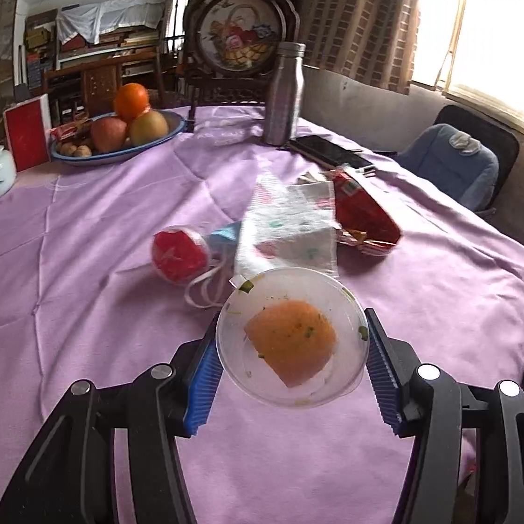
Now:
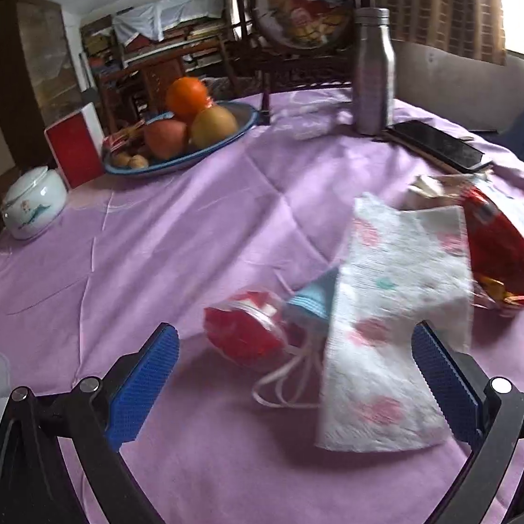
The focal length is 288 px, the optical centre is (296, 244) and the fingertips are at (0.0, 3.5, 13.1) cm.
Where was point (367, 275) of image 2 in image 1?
[263, 219]
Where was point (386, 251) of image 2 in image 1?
[277, 207]
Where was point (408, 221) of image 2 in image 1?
[293, 190]
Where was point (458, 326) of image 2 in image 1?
[325, 246]
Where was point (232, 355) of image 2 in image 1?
[170, 275]
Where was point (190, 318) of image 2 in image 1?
[134, 257]
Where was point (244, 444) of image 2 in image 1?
[178, 335]
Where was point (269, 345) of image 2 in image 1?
[198, 259]
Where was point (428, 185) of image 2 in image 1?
[314, 177]
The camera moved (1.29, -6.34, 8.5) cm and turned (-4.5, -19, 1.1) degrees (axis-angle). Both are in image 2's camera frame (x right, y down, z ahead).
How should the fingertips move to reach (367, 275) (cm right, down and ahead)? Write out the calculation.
In image 1: (263, 219)
Lens distortion: small
With the camera's turn undone = (263, 219) rotated by (4.5, 19, -1.1) degrees = (359, 195)
Shift in y = 195 - 275 = -80 px
Pixels from centre = 195 - 244 = -49 px
Depth = (focal length * move down - pixels from centre * move ahead) / shift = (288 * (-6.34) - (-49) * 8.5) / (-80) = (-1825.92 - (-416.5)) / (-80) = -1409.42 / (-80) = 17.6 cm
Right of the camera = (x - centre x) * depth / focal length = (367 - 296) * 17.6 / 288 = 4.3 cm
Down from the camera = (y - centre y) * depth / focal length = (275 - 244) * 17.6 / 288 = 1.9 cm
From the fingertips = (right, down, depth) - fingertips = (4.3, 1.9, 17.6) - (0.0, 3.5, 13.1) = (4.3, -1.6, 4.5) cm
Is that point where the fingertips would close? no
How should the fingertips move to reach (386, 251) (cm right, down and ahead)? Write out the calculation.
In image 1: (277, 207)
Lens distortion: small
With the camera's turn undone = (277, 207) rotated by (4.5, 19, -1.1) degrees = (374, 181)
Shift in y = 181 - 251 = -70 px
Pixels from centre = 181 - 244 = -63 px
Depth = (focal length * move down - pixels from centre * move ahead) / shift = (288 * (-6.34) - (-63) * 8.5) / (-70) = (-1825.92 - (-535.5)) / (-70) = -1290.42 / (-70) = 18.4 cm
Right of the camera: about 6.0 cm
Down from the camera: about 0.4 cm
From the fingertips = (right, down, depth) - fingertips = (6.0, 0.4, 18.4) - (0.0, 3.5, 13.1) = (6.0, -3.1, 5.3) cm
Is that point where the fingertips would close? no
